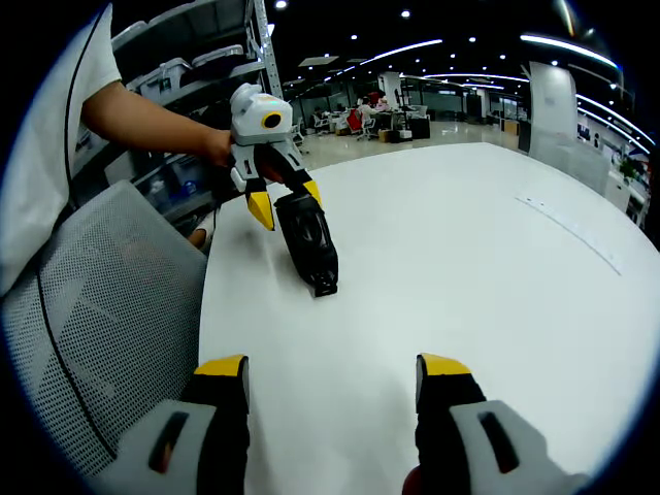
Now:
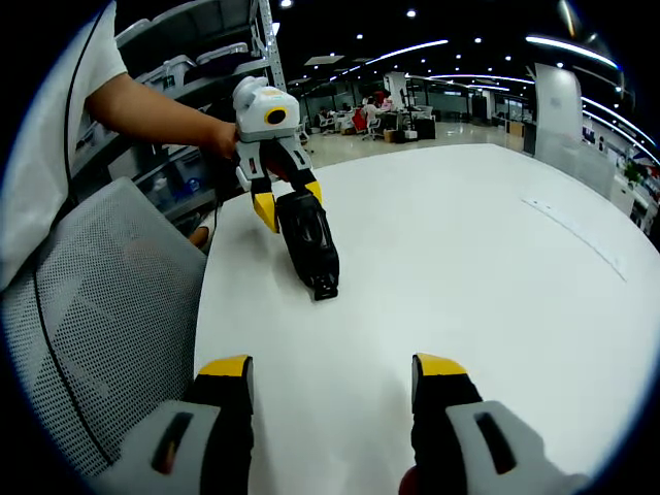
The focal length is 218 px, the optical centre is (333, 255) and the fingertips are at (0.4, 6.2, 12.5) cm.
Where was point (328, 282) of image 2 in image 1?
[328, 279]
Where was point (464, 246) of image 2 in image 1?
[459, 244]
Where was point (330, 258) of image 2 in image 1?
[329, 256]
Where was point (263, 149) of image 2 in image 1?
[257, 152]
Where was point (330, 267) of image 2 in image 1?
[330, 265]
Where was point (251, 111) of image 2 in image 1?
[247, 116]
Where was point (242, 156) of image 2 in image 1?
[238, 158]
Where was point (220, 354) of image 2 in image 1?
[218, 354]
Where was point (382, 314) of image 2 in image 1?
[380, 310]
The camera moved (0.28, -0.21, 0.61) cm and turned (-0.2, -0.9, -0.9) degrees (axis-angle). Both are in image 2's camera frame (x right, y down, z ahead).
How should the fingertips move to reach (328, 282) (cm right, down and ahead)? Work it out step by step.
In image 1: (328, 279)
Lens distortion: small
With the camera's turn undone = (328, 279) rotated by (0.2, 0.9, 0.9) degrees = (331, 278)
Parallax in y = 278 - 282 = -4 px, too small to triangulate
Depth ≈ 20.9 cm
Right of the camera = (x - centre x) × depth / focal length = (328 - 333) × 20.9 / 218 = -0.5 cm
Down from the camera = (y - centre y) × depth / focal length = (282 - 255) × 20.9 / 218 = 2.6 cm
From the fingertips = (right, down, depth) - fingertips = (-0.5, 2.6, 20.9) - (0.4, 6.2, 12.5) = (-0.9, -3.6, 8.4) cm
Is that point where the fingertips would close? no
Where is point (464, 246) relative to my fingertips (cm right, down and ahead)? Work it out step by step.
In image 1: (459, 244)
Lens distortion: too large to triangulate
Depth ≈ 23.5 cm
Right of the camera ≈ 16.2 cm
Down from the camera ≈ -1.1 cm
From the fingertips = (right, down, depth) - fingertips = (16.2, -1.1, 23.5) - (0.4, 6.2, 12.5) = (15.8, -7.3, 11.0) cm
Is that point where the fingertips would close? no
